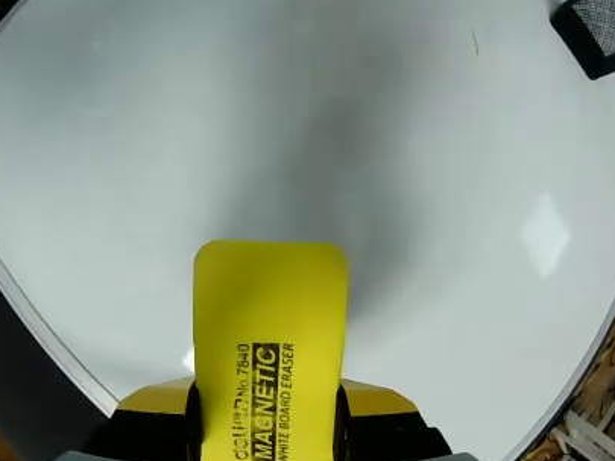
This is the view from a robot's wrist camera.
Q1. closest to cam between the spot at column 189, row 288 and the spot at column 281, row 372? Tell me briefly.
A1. Closer: the spot at column 281, row 372

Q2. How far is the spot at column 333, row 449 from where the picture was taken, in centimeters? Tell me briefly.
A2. It's roughly 8.3 centimetres from the lens.

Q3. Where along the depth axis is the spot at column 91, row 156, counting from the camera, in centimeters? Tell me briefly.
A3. The spot at column 91, row 156 sits about 14.8 centimetres away.

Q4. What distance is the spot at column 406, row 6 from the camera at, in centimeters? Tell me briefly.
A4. I'd estimate 16.8 centimetres.

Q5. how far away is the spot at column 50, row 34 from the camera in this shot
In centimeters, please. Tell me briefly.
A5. 14.2 centimetres, roughly.

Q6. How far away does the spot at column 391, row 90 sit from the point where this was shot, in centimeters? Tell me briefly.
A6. That's 16.6 centimetres.

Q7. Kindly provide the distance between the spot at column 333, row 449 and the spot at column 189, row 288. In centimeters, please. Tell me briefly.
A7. ~10.7 centimetres

